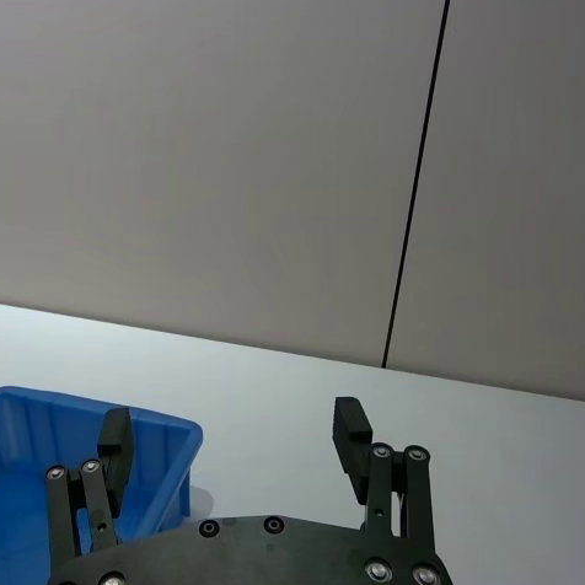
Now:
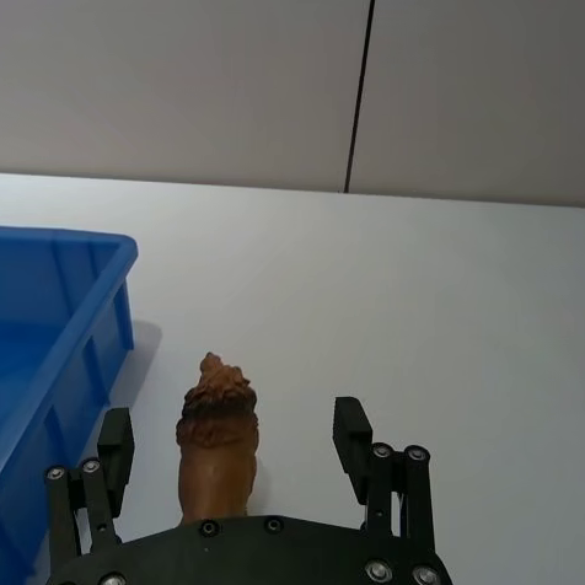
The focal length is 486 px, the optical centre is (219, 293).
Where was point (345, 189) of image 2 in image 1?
[384, 363]
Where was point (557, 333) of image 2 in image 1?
[576, 545]
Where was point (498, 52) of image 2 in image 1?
[519, 267]
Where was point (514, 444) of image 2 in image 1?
out of view
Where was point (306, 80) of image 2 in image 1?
[352, 272]
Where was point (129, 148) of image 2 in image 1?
[196, 308]
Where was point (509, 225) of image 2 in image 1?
[535, 417]
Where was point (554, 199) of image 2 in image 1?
[582, 393]
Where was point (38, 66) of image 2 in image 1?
[130, 240]
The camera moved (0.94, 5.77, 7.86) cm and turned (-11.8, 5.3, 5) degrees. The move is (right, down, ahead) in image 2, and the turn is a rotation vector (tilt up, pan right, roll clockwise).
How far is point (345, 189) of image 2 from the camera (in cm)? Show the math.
Match in image 1: (384, 363)
Lens distortion: small
With the camera's turn undone = (384, 363) rotated by (11.8, -5.3, -5) degrees = (335, 250)
Parallax in y = 250 - 189 = 61 px
Pixels from centre = 250 - 293 = -43 px
Depth = (focal length * move down - pixels from centre * move ahead) / parallax = (486 * 5.77 - (-43) * 7.86) / 61 = (2804.22 - (-337.98)) / 61 = 3142.2 / 61 = 51.5 cm
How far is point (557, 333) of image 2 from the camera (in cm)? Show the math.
Match in image 1: (576, 545)
Lens distortion: small
With the camera's turn undone = (576, 545) rotated by (11.8, -5.3, -5) degrees = (503, 393)
Parallax in y = 393 - 333 = 60 px
Pixels from centre = 393 - 293 = 100 px
Depth = (focal length * move down - pixels from centre * move ahead) / parallax = (486 * 5.77 - 100 * 7.86) / 60 = (2804.22 - 786) / 60 = 2018.22 / 60 = 33.6 cm
